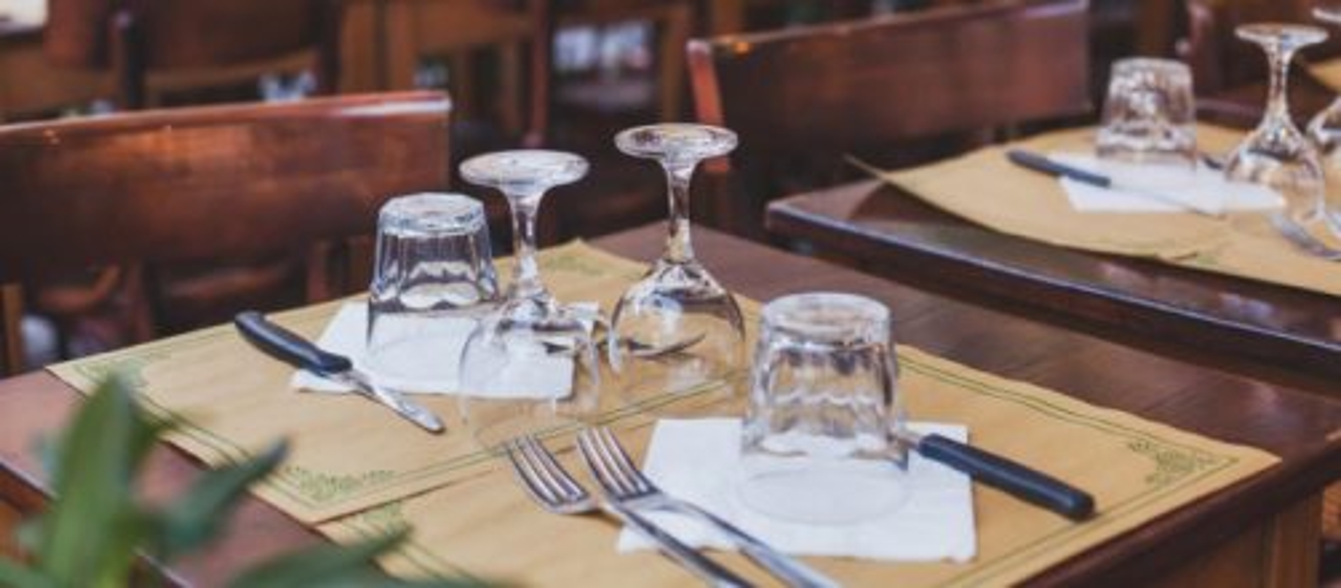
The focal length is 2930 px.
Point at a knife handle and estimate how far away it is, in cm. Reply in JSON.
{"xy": [1011, 477], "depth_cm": 148.1}
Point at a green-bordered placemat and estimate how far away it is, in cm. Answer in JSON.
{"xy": [319, 420], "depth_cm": 159.2}
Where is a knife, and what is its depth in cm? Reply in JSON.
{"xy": [329, 367], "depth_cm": 165.7}
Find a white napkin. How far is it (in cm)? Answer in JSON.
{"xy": [872, 538], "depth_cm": 142.1}
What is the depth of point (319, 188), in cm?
200.6
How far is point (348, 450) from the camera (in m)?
1.546
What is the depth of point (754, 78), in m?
2.219
